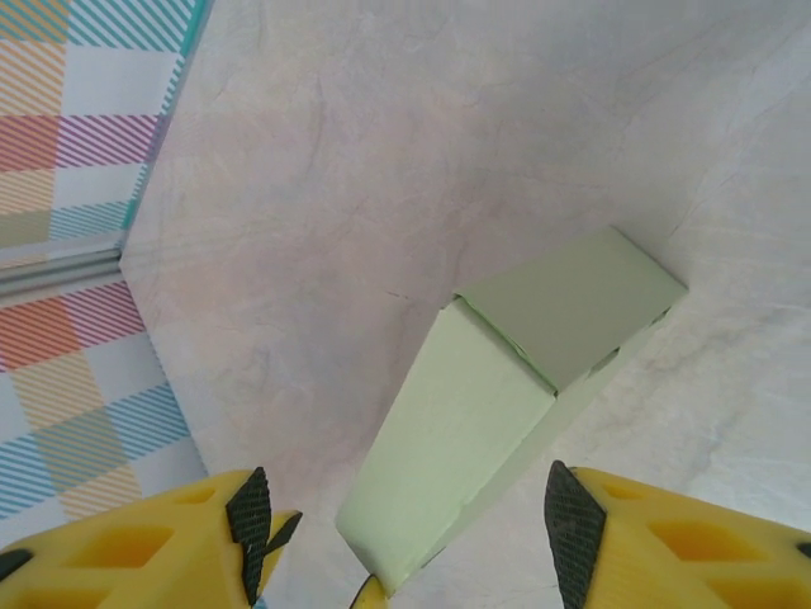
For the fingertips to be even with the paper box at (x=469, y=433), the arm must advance 5 centimetres.
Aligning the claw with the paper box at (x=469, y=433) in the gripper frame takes 2 centimetres to the right and 3 centimetres down.
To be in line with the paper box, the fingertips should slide 2 centimetres to the right.
